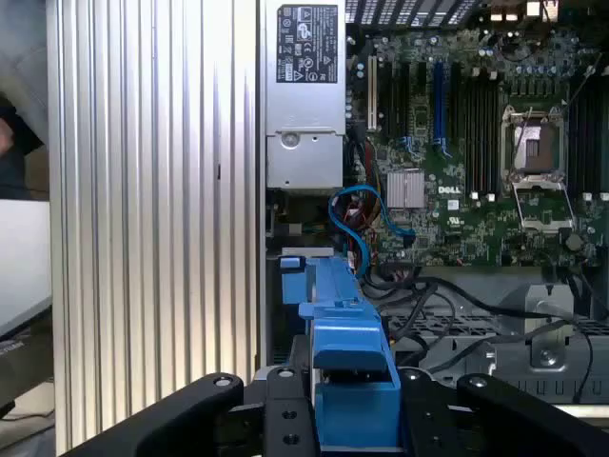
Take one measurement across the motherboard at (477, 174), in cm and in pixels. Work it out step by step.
True size ≈ 27.7 cm
Edges: (477, 29), (477, 264)
Apparent size = 264 − 29 = 235 px
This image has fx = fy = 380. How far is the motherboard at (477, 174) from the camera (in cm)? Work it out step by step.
Depth = focal length × true size / apparent size = 380 × 27.7 / 235 = 44.8 cm
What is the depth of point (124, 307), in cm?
46.3
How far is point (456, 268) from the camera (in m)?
0.467
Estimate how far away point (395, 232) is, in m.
0.452
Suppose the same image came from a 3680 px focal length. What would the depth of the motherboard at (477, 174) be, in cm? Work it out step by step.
Depth = focal length × true size / apparent size = 3680 × 27.7 / 235 = 433.8 cm
